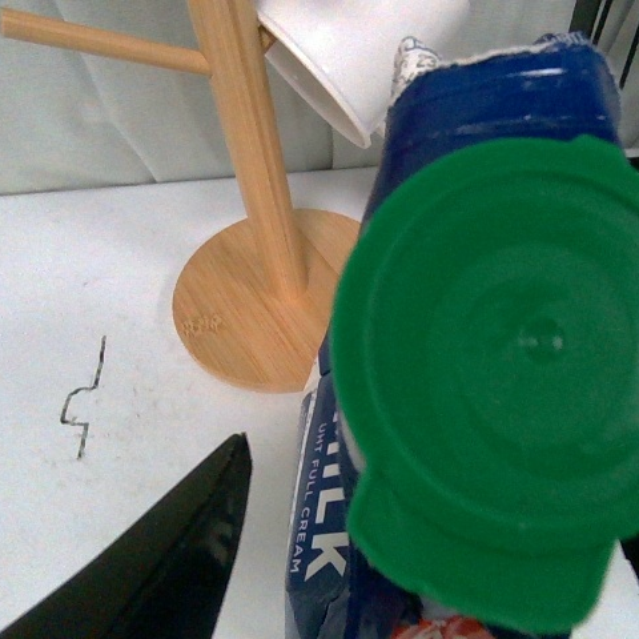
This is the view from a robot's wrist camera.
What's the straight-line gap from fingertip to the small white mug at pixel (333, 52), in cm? 14.4 centimeters
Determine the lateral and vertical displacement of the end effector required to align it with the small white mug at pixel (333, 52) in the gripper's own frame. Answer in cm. 2.1 centimeters to the left, then 6.0 centimeters up
